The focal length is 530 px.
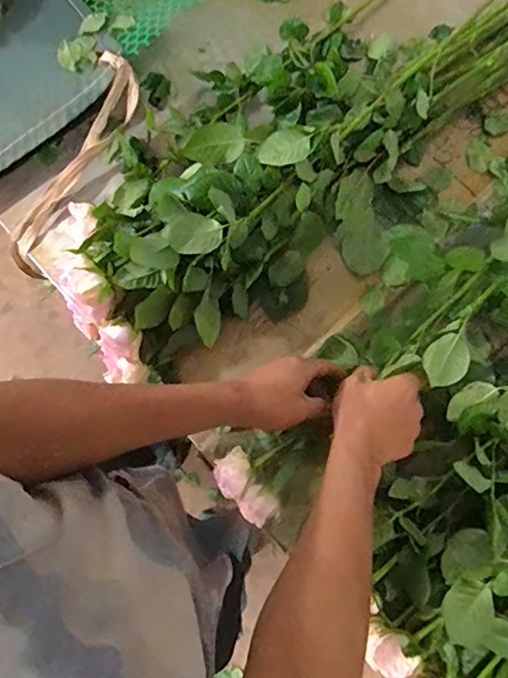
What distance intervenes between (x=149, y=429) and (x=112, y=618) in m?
0.166

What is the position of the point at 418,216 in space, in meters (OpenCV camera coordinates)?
(0.197, -0.147, 0.635)

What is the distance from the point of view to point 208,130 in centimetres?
55.8

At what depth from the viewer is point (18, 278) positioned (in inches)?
56.21

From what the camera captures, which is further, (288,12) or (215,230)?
(288,12)

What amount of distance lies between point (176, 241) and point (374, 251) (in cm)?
25.5

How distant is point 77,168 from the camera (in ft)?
2.107

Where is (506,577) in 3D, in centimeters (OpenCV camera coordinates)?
(23.4, 22.1, 50.2)

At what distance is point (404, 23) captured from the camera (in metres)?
0.685

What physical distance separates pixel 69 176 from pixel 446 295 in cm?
47.2

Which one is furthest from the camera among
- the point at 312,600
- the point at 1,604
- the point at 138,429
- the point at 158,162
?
the point at 158,162

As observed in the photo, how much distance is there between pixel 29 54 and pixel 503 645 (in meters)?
0.828

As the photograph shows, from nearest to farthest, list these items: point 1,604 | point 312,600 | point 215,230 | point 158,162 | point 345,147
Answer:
point 1,604 → point 312,600 → point 215,230 → point 345,147 → point 158,162

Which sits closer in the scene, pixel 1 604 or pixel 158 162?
pixel 1 604

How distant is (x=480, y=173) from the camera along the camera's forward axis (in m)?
0.646

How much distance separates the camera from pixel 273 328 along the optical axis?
0.629 metres

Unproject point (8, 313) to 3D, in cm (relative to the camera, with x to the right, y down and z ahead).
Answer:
(-66.7, -7.1, 142.3)

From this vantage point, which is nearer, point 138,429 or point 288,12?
point 138,429

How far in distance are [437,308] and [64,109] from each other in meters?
0.505

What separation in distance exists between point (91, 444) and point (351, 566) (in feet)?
0.753

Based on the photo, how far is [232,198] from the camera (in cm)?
55.5

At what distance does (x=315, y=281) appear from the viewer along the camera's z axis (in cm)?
63.6

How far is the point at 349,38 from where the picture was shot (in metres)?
0.673
